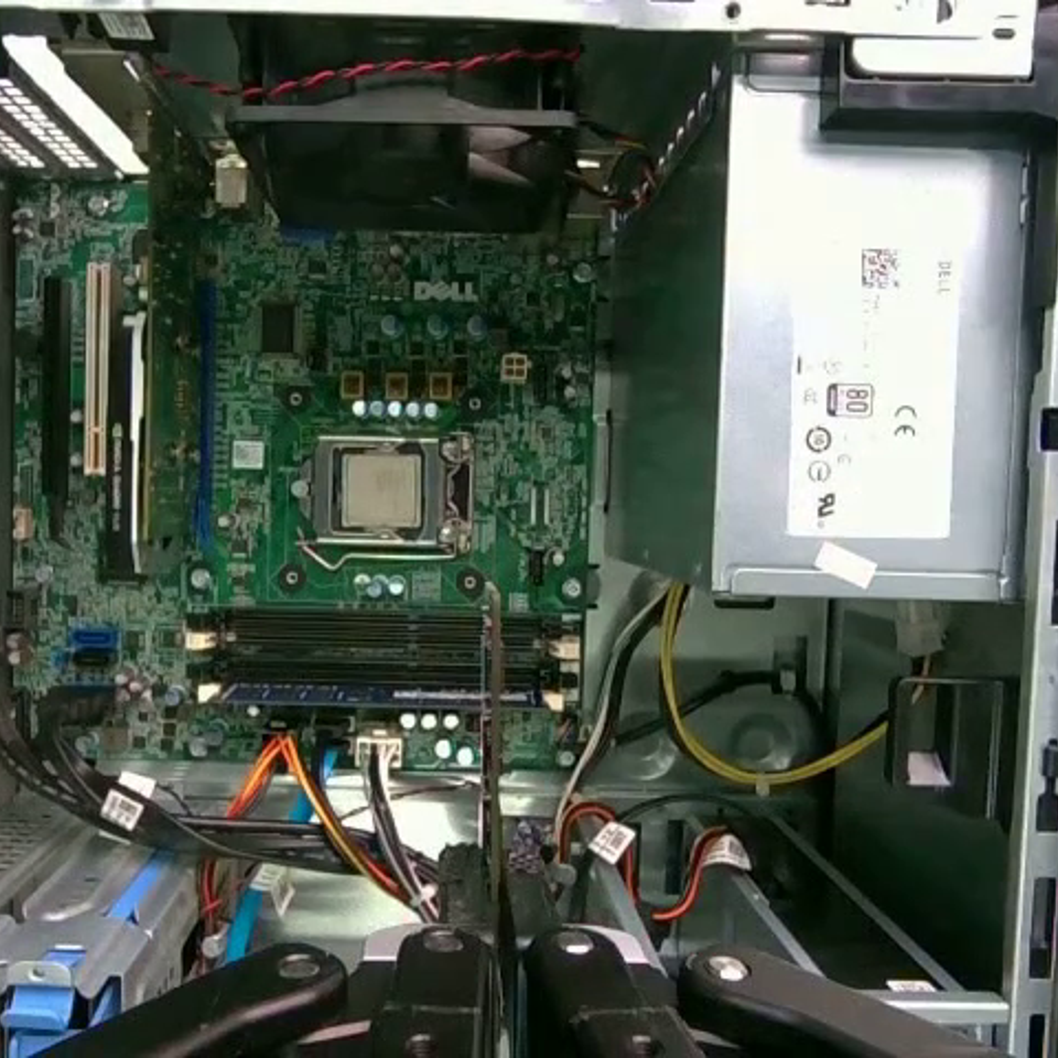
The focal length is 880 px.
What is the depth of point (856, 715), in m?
0.350
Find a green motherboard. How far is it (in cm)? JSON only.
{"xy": [294, 439], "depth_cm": 36.8}
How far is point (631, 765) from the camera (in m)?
0.385
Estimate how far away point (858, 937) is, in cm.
27.8
